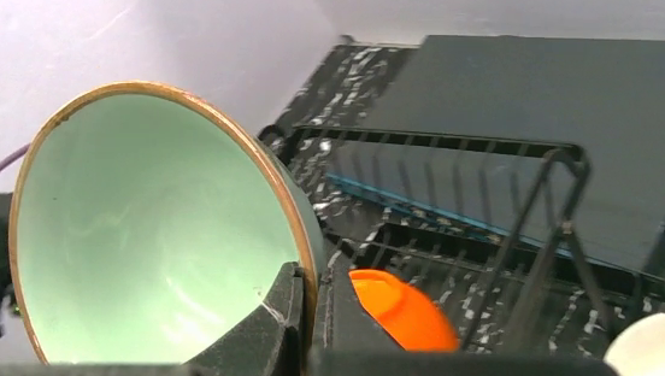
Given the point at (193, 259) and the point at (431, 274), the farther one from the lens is the point at (431, 274).
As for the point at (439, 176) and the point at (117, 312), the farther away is the point at (439, 176).
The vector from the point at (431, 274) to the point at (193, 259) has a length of 46.5 centimetres.
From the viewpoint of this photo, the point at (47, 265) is 18.4 centimetres away.
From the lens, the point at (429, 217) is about 63.6 centimetres away.
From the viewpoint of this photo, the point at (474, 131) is 66.1 centimetres away.
